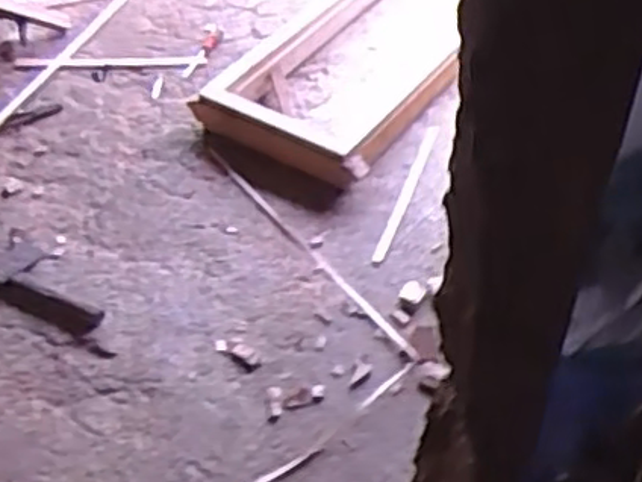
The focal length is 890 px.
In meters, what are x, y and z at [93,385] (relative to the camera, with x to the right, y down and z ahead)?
(-0.437, 0.278, 1.759)

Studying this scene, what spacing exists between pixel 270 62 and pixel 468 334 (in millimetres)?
2084

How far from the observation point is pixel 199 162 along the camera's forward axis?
86.54 inches

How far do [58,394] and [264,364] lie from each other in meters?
0.393

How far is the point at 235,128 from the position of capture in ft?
7.282

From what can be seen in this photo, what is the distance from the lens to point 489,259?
13.69 inches

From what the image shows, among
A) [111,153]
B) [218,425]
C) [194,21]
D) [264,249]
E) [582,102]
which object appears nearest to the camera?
[582,102]

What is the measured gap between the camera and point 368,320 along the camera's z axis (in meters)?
1.859

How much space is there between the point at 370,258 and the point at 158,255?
470 millimetres

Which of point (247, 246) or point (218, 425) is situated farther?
point (247, 246)

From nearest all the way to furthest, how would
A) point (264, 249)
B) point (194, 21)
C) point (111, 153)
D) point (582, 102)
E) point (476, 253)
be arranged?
point (582, 102) → point (476, 253) → point (264, 249) → point (111, 153) → point (194, 21)

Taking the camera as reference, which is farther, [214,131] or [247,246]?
[214,131]

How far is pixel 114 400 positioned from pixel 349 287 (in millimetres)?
527

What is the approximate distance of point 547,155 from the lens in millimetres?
303

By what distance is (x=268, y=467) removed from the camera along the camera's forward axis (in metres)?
1.622

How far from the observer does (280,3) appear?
273.5 centimetres

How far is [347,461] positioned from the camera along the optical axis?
163.2 centimetres

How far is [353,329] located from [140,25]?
4.130ft

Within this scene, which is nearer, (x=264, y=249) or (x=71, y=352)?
(x=71, y=352)

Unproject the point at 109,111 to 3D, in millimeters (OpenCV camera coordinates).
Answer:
(-549, -338, 2366)

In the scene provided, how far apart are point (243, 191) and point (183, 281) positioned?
29.1cm

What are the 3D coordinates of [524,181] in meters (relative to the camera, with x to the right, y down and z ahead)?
(0.073, -0.021, 0.314)

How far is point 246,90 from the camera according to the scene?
2361 mm
